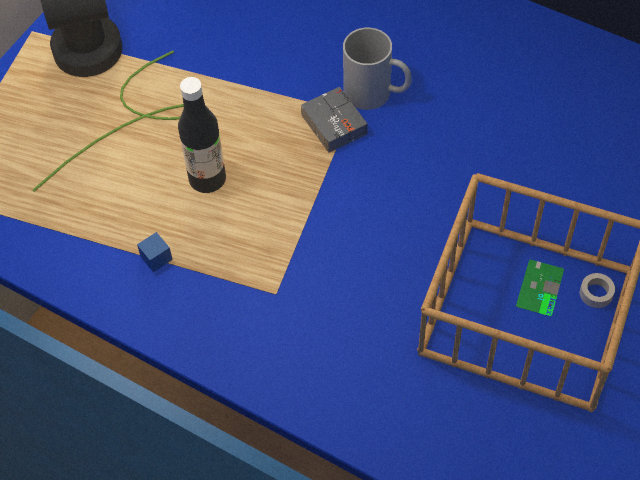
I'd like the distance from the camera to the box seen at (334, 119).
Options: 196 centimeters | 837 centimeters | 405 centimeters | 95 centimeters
196 centimeters
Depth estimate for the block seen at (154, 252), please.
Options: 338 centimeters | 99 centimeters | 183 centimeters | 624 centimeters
183 centimeters
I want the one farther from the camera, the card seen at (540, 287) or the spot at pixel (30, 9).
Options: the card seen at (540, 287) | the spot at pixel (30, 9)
the spot at pixel (30, 9)
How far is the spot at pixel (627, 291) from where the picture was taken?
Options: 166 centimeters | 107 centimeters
166 centimeters
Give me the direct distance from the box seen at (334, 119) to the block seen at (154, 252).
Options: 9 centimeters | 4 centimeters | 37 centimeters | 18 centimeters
37 centimeters
